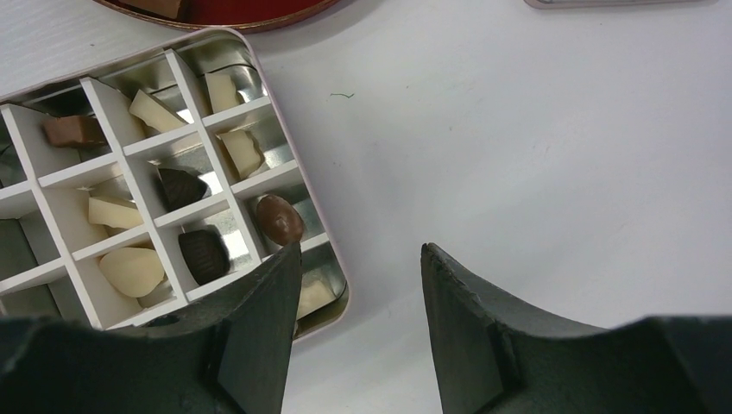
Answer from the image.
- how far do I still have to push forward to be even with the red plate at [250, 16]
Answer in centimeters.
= 18.3
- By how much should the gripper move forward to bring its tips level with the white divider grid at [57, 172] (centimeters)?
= 5.8
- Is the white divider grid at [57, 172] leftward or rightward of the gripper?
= left
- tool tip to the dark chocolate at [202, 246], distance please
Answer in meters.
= 0.124
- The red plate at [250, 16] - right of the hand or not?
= Nope
